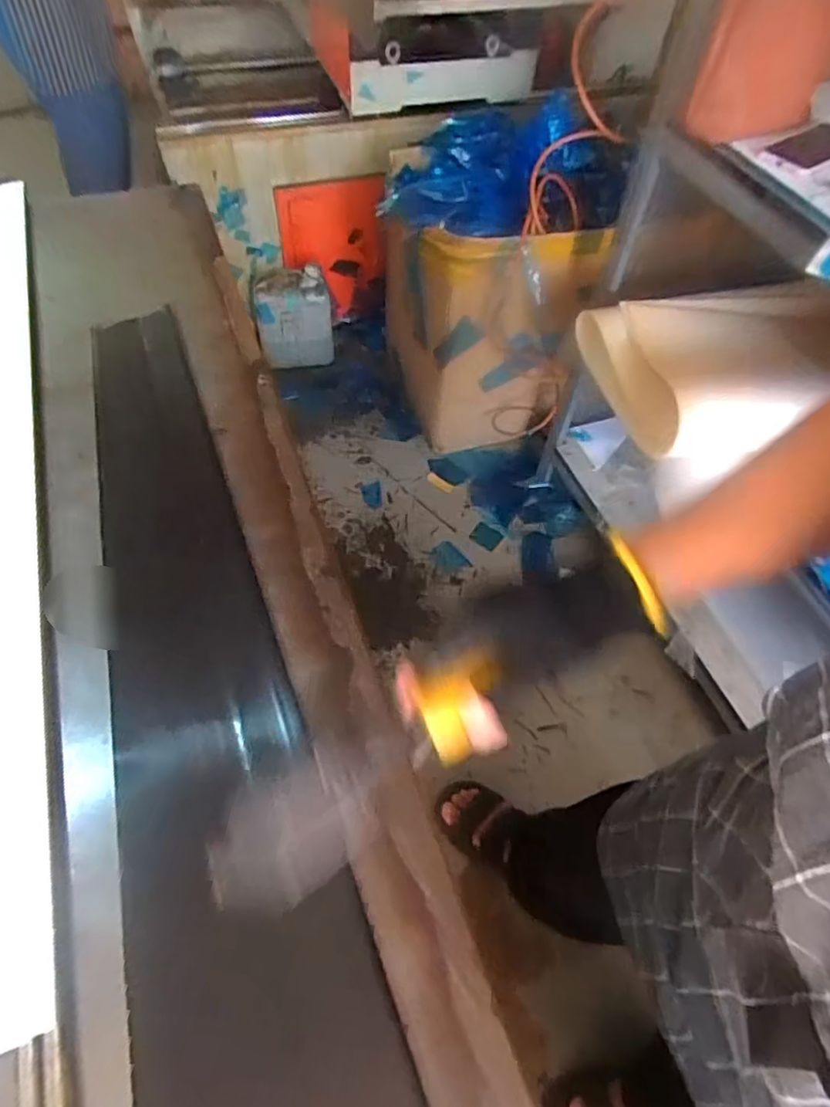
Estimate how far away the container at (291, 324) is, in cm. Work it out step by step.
Edges: (286, 267), (286, 370)
Actual span ≈ 27.8 cm
Span in the image = 370 − 267 = 103 px
Focal length ≈ 600 px
Depth = focal length × actual span / span in the image = 600 × 27.8 / 103 = 161.9 cm
